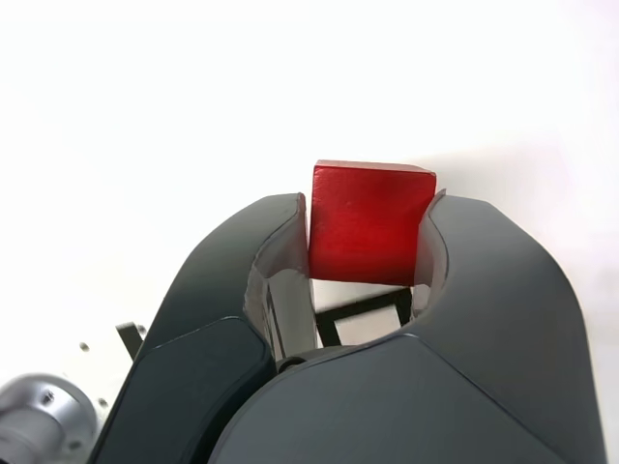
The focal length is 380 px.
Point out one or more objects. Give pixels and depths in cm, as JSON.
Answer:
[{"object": "red cube", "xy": [370, 219], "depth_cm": 11.9}]

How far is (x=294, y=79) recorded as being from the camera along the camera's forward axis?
1.022ft

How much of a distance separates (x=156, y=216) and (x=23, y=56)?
166 millimetres

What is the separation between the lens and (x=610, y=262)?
0.350 m

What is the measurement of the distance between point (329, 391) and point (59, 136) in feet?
1.187

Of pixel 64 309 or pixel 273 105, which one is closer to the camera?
pixel 273 105

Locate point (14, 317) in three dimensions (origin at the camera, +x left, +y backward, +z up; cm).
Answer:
(28.9, -37.0, -8.4)

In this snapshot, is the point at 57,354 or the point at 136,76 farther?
the point at 57,354

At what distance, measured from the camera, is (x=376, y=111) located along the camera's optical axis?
31.7cm

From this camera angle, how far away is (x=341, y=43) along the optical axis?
0.304 metres

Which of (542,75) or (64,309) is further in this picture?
(64,309)

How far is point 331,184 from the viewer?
0.120m

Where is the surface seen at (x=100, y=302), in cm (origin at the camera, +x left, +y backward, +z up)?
(20.1, -36.5, -6.8)

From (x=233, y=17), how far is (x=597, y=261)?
15.31 inches

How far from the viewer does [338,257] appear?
122mm

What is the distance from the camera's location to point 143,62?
30.9 centimetres

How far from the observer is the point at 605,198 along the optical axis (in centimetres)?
33.4

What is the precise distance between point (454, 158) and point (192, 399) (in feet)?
1.037
